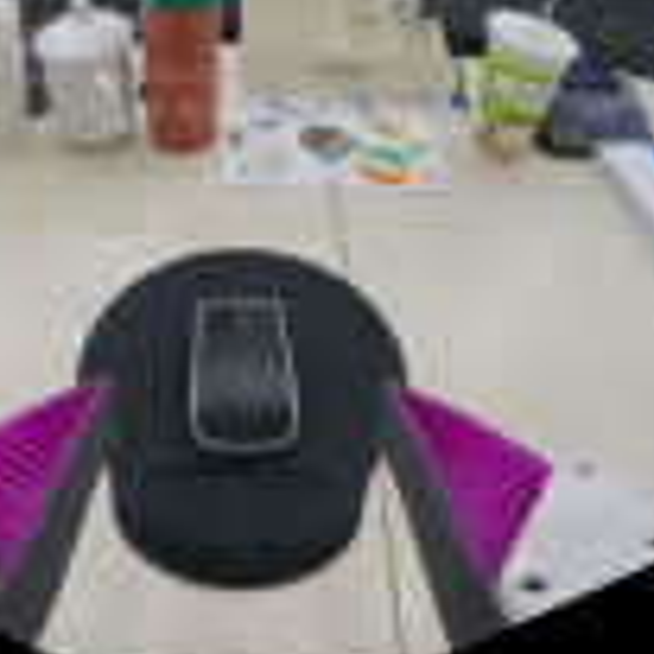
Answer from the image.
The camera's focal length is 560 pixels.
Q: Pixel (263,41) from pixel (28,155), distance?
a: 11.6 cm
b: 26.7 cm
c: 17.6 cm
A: b: 26.7 cm
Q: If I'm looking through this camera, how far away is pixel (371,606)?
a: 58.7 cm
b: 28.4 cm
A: b: 28.4 cm
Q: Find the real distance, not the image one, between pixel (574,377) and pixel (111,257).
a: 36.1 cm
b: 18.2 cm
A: a: 36.1 cm
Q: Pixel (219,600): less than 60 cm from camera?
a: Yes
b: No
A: a: Yes
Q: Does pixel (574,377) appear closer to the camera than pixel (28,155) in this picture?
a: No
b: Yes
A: b: Yes
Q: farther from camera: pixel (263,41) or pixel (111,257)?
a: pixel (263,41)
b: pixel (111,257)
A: a: pixel (263,41)
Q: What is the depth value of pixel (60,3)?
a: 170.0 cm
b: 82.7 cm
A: a: 170.0 cm
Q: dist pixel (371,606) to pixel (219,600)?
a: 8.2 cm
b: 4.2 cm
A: a: 8.2 cm
